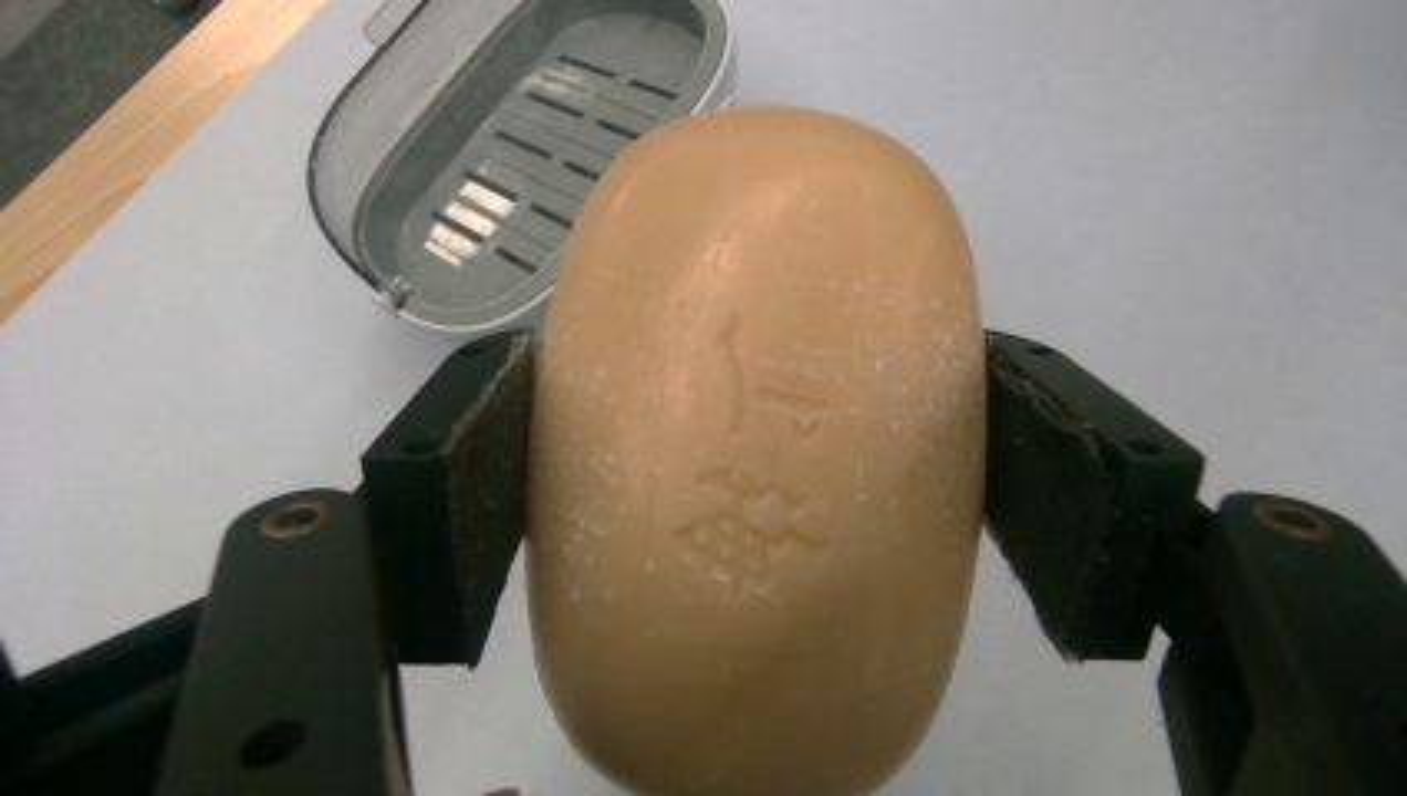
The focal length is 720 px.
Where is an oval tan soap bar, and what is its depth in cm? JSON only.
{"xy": [758, 406], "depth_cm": 8.1}
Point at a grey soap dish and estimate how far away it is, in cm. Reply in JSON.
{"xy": [506, 91], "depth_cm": 23.0}
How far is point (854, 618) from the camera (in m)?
0.080
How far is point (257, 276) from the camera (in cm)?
25.3
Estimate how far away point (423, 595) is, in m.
0.076
